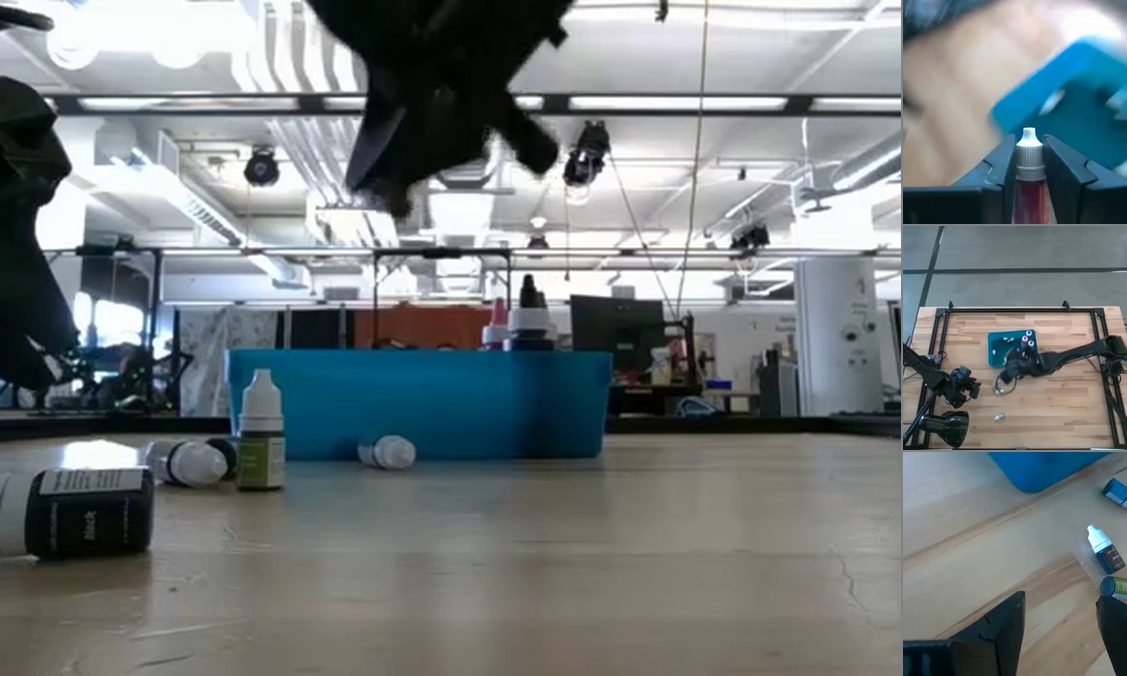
Q: how far between the dark upright bottle at x=1105, y=554 and pixel x=1035, y=589
[centimeters]
A: 7.0
Q: What distance is there between pixel x=1120, y=468 and pixel x=926, y=503, in centimeters?
A: 22.2
Q: What's the distance from my viewpoint to pixel x=1035, y=589, in centimeters?
A: 16.3
